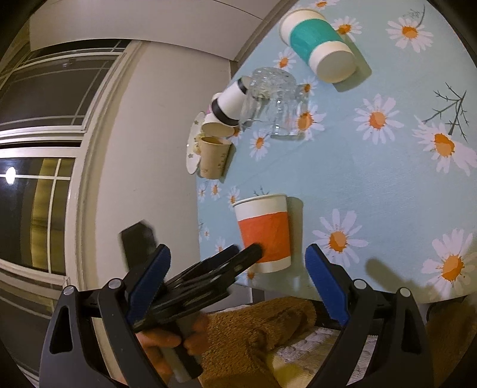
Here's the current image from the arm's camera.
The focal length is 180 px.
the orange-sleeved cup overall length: 92mm.
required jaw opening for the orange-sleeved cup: 58mm.
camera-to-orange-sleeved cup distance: 208mm.
